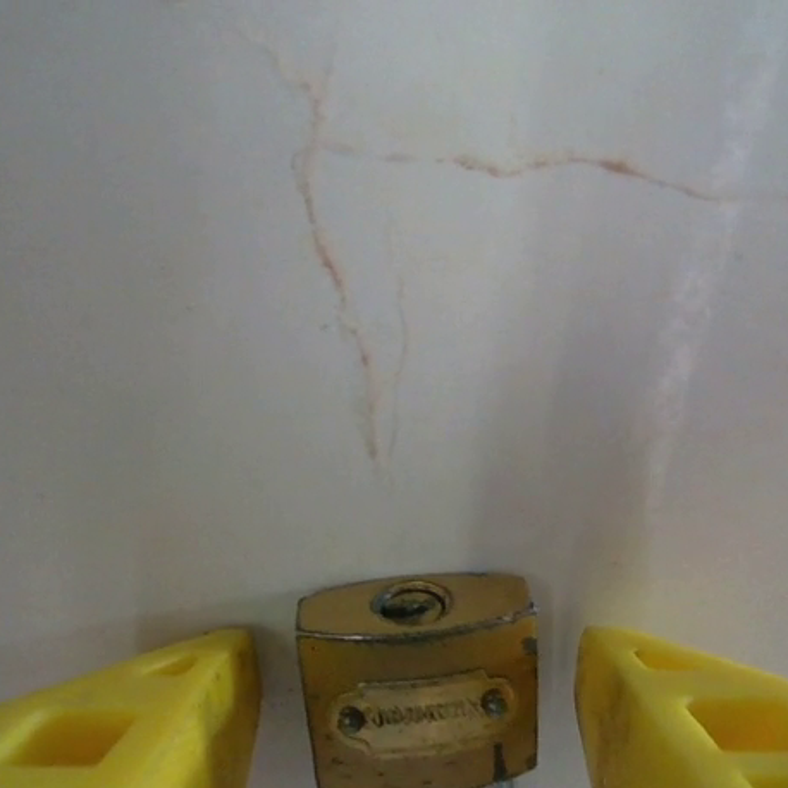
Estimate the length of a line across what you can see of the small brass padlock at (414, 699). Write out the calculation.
True size ≈ 2.9 cm
Endpoints: (305, 699), (537, 699)
Size in pixels = 537 − 305 = 232 px
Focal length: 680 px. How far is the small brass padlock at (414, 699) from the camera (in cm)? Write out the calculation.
Distance from the camera = focal length × true size ÷ size in pixels = 680 × 2.9 ÷ 232 = 8.5 cm
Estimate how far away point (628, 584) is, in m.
0.094
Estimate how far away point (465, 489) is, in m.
0.087
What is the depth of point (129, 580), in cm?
8.8
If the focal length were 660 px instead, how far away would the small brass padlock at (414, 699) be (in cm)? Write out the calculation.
Distance from the camera = focal length × true size ÷ size in pixels = 660 × 2.9 ÷ 232 = 8.2 cm
